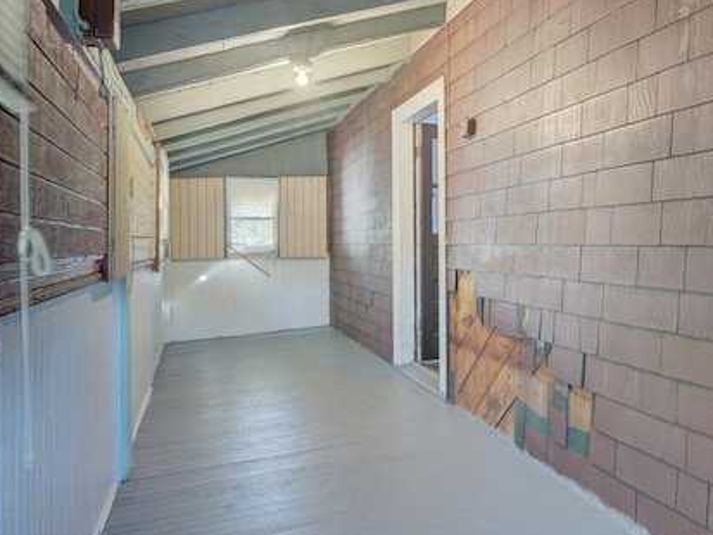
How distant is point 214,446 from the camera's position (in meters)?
3.11

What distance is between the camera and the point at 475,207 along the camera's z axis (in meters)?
3.39

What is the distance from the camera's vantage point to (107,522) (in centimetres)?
230

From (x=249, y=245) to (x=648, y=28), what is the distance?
5465mm

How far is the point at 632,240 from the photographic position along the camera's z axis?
210 cm

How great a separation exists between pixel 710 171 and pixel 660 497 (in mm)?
1295

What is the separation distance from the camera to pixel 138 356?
11.7 ft

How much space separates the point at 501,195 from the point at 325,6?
1539 mm

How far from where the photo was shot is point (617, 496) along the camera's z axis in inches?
88.5

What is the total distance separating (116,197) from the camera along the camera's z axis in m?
2.41

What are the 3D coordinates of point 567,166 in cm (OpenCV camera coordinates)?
(106, -51, 248)

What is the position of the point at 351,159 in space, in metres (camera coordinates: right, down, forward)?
(-0.05, -1.30, 6.03)

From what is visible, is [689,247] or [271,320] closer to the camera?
[689,247]

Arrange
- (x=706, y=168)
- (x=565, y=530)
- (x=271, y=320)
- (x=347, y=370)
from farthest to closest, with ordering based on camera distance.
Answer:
(x=271, y=320) > (x=347, y=370) > (x=565, y=530) > (x=706, y=168)

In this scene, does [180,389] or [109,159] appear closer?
[109,159]

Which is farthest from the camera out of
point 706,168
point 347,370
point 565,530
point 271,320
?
point 271,320

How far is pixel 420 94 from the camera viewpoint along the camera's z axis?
4176 millimetres

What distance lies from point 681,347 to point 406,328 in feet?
10.0

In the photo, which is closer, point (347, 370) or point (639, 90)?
point (639, 90)

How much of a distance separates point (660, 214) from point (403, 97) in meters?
3.02

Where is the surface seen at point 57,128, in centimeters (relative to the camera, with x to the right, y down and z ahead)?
(-90, -42, 155)

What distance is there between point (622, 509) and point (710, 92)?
175 cm

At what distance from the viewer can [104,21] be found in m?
1.84
